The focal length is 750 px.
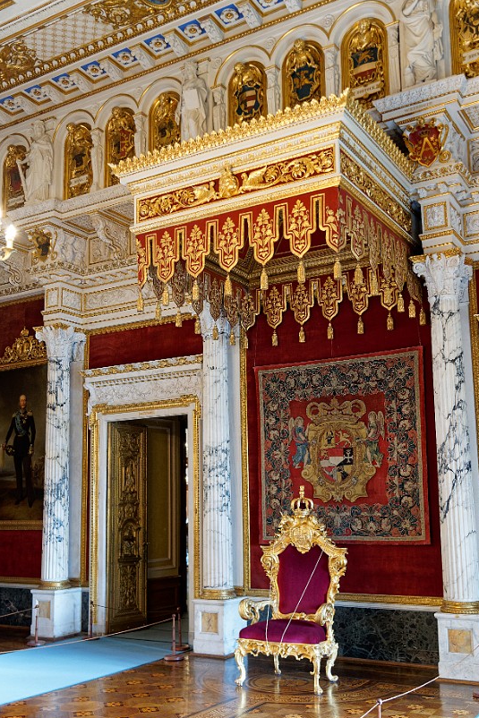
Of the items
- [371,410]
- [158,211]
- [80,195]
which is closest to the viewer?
[158,211]

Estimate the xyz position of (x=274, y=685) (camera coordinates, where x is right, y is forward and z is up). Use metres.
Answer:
(0.29, 6.17, -2.67)

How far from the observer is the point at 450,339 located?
657 cm

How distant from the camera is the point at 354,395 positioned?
7355mm

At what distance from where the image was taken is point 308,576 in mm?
6673

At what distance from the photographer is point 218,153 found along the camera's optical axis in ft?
18.7

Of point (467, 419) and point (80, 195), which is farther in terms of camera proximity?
point (80, 195)

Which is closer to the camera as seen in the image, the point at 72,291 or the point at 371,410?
the point at 371,410

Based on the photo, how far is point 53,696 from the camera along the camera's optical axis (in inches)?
231

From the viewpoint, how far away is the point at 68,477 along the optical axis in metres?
9.07

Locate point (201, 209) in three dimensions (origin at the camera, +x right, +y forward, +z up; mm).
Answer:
(-296, 5812, 1155)

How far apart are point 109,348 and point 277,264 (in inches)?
102

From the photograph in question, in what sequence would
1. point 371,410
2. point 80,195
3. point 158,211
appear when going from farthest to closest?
point 80,195 > point 371,410 > point 158,211

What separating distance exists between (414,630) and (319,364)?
2630 millimetres

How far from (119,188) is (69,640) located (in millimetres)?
5020

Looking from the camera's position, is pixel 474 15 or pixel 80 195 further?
pixel 80 195

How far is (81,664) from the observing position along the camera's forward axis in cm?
708

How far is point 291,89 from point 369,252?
275 cm

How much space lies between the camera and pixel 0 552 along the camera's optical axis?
9.55 meters

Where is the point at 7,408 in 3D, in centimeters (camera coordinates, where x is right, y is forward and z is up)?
(-302, 984, -65)

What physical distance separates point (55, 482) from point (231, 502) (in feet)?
7.60

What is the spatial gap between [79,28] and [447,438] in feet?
18.1

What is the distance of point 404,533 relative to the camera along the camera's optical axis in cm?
691
